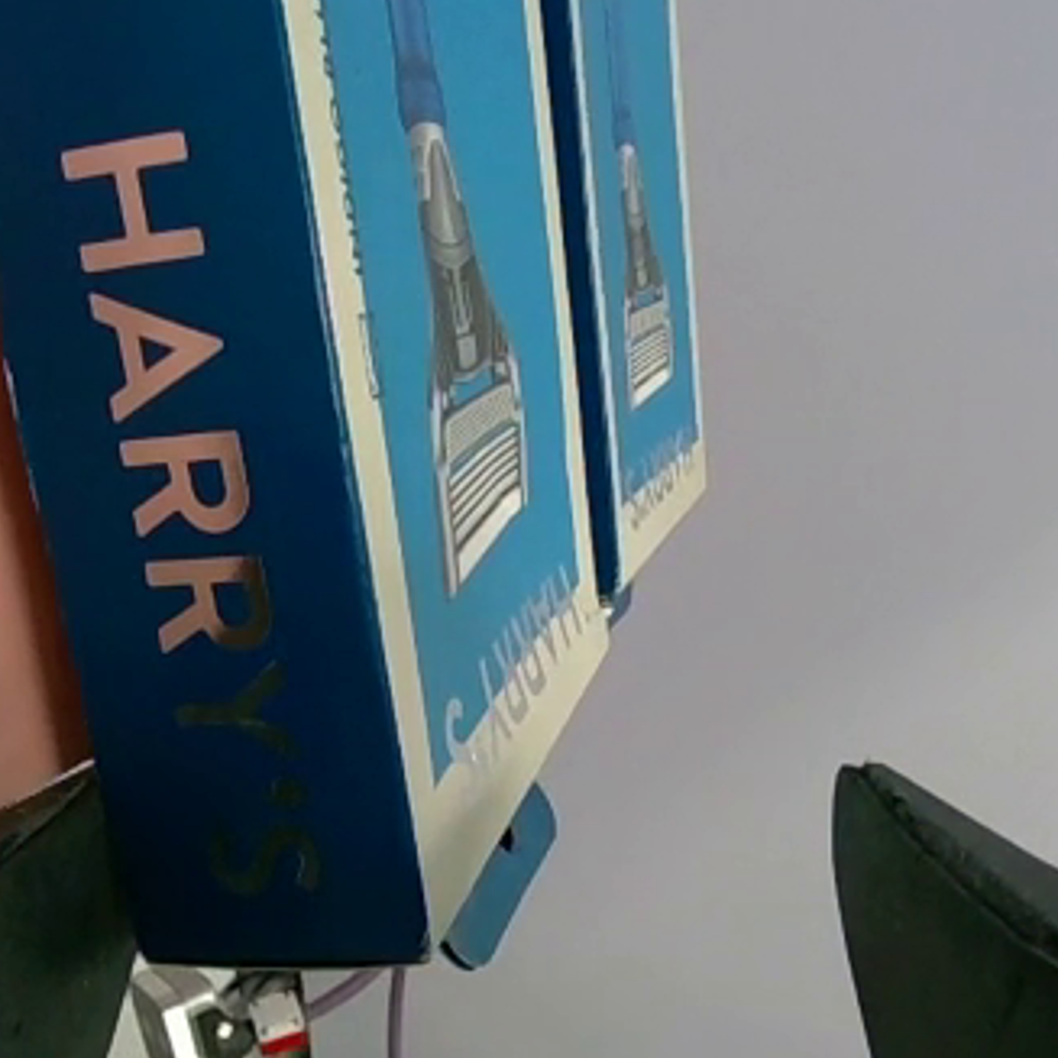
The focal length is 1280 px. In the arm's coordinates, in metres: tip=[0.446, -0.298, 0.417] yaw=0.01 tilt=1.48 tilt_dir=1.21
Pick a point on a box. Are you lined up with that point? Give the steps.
Box: at (247, 69)
Spot straight below the gripper: (477, 779)
Error right in the image ≈ -0.060 m
Error up in the image ≈ 0.051 m
Image right, in the arm's axes = (cos(yaw), sin(yaw)) = (cos(0.01), sin(0.01)) = (1.000, 0.010)
Image up, in the arm's axes = (-sin(yaw), cos(yaw)) = (-0.010, 1.000)
Move = error right × image right + error up × image up = -0.060 × (1.000, 0.010) + 0.051 × (-0.010, 1.000) = (-0.061, 0.050) m
Target = tip + move = (0.446, -0.298) + (-0.061, 0.050) = (0.385, -0.248) m
Length of the move = √((-0.061)² + 0.050²) = 0.079 m
Lined up (within 0.02 m)? 0.079 ≥ 0.02, so no
